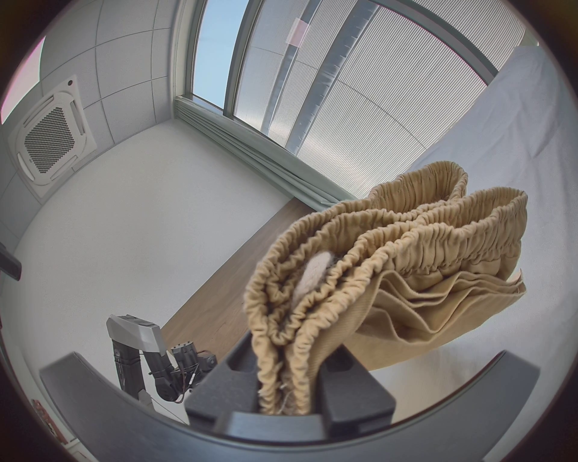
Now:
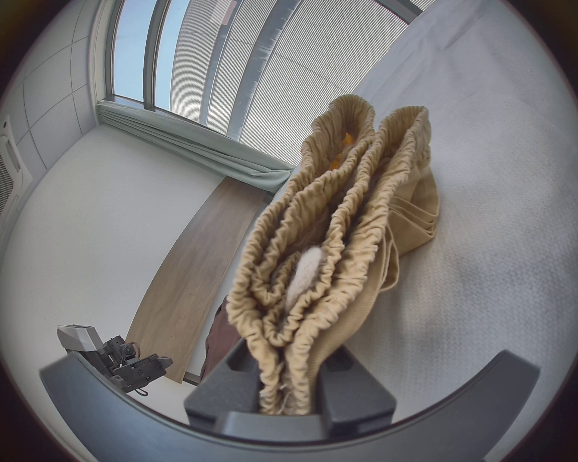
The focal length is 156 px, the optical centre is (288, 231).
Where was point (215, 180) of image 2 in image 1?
[282, 199]
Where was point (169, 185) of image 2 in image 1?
[238, 194]
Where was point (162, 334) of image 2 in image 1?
[203, 334]
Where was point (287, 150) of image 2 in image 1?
[359, 186]
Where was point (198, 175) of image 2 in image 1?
[267, 190]
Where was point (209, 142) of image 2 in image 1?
[286, 163]
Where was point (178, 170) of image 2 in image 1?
[249, 182]
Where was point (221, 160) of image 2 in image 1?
[294, 182]
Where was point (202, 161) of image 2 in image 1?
[275, 179]
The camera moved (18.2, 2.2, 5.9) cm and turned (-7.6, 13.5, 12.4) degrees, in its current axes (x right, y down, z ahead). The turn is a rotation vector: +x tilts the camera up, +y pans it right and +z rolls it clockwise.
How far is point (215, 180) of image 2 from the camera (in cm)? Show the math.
In image 1: (282, 199)
Lens distortion: too large to triangulate
Depth by eye ≈ 126.4 cm
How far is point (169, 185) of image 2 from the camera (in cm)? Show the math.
In image 1: (238, 194)
Lens distortion: too large to triangulate
Depth by eye ≈ 106.2 cm
